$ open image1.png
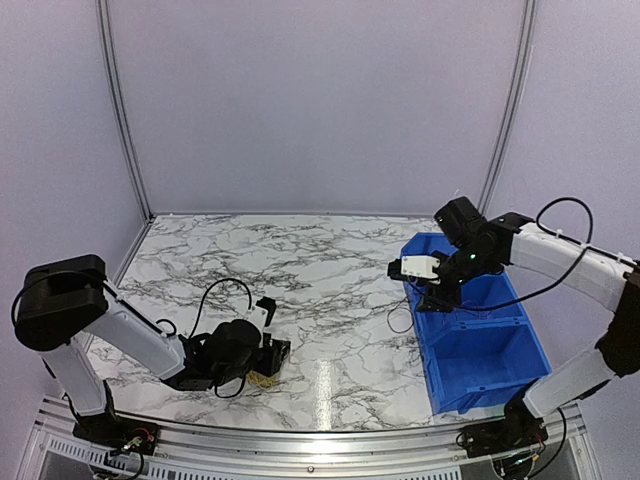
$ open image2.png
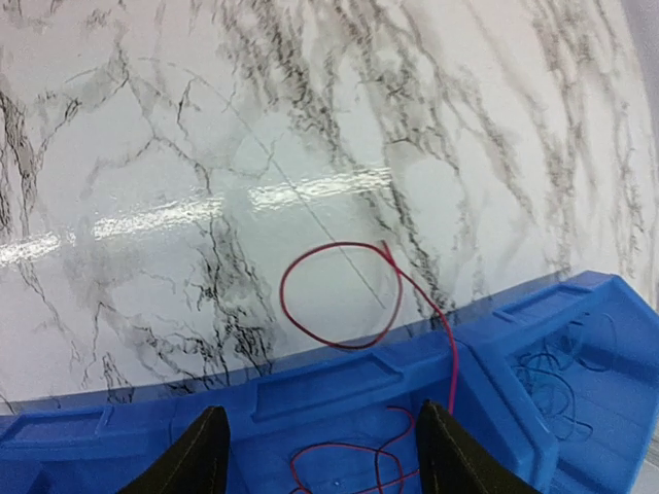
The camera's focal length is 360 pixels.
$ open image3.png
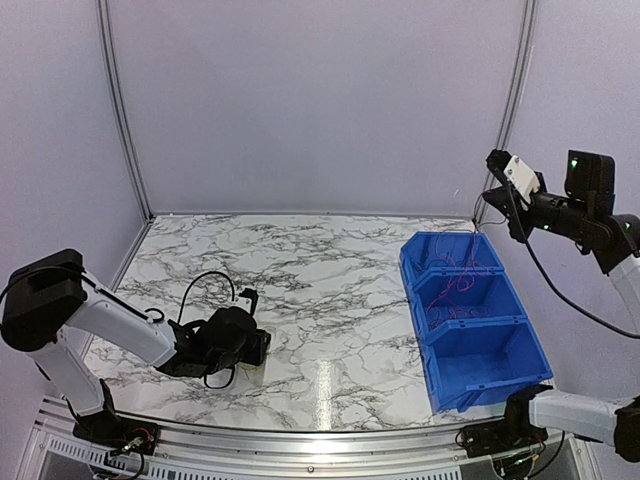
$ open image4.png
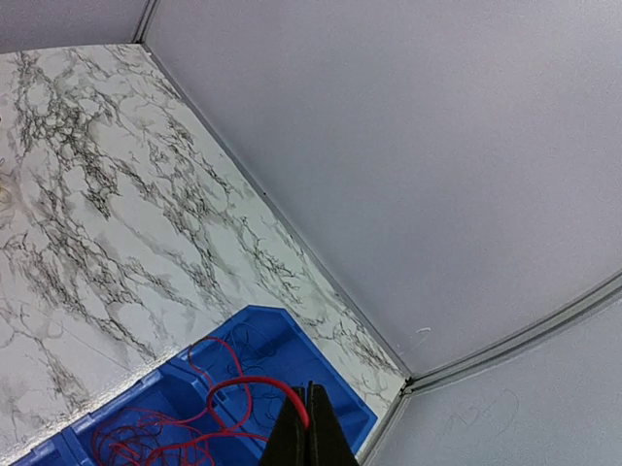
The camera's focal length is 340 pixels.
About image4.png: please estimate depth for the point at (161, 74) 761 millimetres
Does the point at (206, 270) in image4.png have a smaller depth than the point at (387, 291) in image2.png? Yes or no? no
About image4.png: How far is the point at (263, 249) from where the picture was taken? 622 millimetres
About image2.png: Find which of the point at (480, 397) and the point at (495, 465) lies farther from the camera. the point at (480, 397)
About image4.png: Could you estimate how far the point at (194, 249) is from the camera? 535 millimetres
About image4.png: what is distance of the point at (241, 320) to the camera 443 millimetres
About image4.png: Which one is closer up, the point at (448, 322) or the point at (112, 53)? the point at (448, 322)
